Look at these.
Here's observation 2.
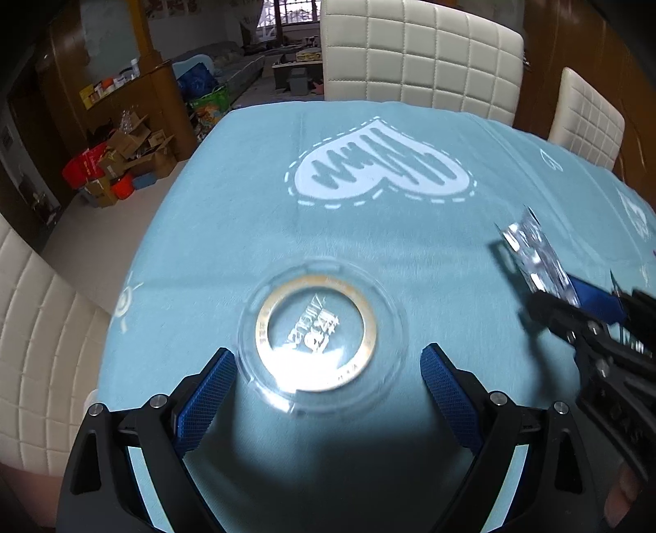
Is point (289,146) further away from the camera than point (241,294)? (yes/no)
Yes
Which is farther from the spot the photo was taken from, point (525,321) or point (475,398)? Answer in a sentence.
Of point (525,321) and point (475,398), the one sitting further away is point (525,321).
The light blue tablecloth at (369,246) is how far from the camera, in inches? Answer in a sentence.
Measured from the camera, the light blue tablecloth at (369,246) is 6.0 in away.
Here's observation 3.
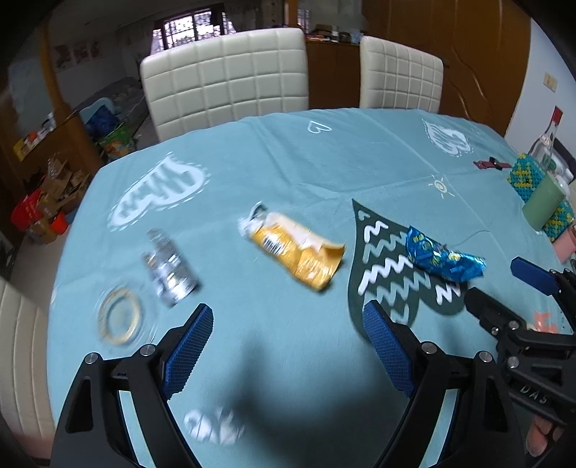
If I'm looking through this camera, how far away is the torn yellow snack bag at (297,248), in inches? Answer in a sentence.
Relative to the camera, the torn yellow snack bag at (297,248) sits at a depth of 7.4 in.
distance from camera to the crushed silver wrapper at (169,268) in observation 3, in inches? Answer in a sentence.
The crushed silver wrapper at (169,268) in observation 3 is at a depth of 7.6 in.
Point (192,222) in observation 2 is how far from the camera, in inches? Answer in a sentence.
Point (192,222) in observation 2 is at a depth of 6.8 in.
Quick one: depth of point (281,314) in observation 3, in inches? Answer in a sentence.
Point (281,314) in observation 3 is at a depth of 7.0 in.
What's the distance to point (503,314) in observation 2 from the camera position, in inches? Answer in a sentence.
In camera coordinates, point (503,314) in observation 2 has a depth of 4.9 in.
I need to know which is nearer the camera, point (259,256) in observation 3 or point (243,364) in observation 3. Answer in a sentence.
Of point (259,256) in observation 3 and point (243,364) in observation 3, the one in front from the camera's view is point (243,364) in observation 3.
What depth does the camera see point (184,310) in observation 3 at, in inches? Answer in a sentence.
From the lens, point (184,310) in observation 3 is about 7.0 in away.
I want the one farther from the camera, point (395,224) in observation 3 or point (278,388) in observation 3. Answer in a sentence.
Looking at point (395,224) in observation 3 and point (278,388) in observation 3, the one further back is point (395,224) in observation 3.
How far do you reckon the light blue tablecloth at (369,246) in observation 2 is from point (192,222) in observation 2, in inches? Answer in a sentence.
The distance from the light blue tablecloth at (369,246) in observation 2 to point (192,222) in observation 2 is 5.3 in.
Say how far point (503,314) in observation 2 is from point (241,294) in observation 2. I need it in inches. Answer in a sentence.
The Euclidean distance from point (503,314) in observation 2 to point (241,294) in observation 2 measures 6.1 in.
